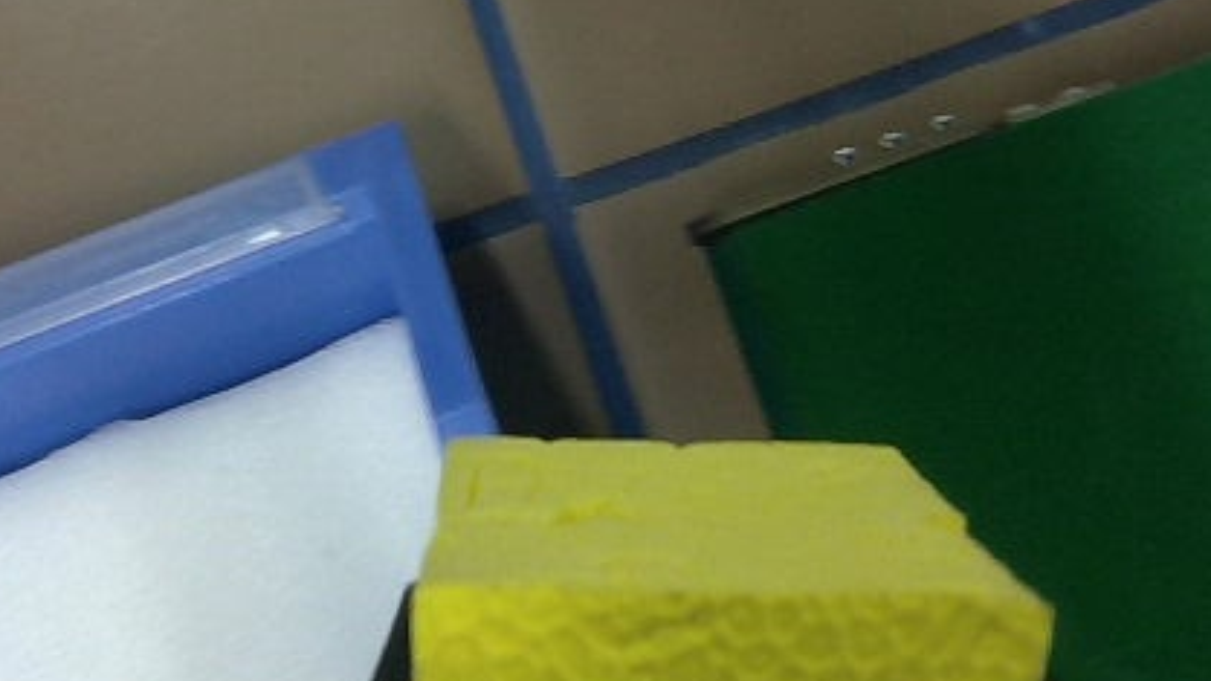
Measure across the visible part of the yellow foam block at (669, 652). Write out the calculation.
Actual span ≈ 5.3 cm
Opposite edges: (415, 652), (1044, 652)
Apparent span = 1044 − 415 = 629 px
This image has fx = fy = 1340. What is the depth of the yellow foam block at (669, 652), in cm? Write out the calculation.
Depth = focal length × actual span ÷ apparent span = 1340 × 5.3 ÷ 629 = 11.3 cm
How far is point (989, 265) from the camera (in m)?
0.343
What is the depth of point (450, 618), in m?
0.111
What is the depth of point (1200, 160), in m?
0.351
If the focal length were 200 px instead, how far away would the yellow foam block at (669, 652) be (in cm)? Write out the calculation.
Depth = focal length × actual span ÷ apparent span = 200 × 5.3 ÷ 629 = 1.7 cm
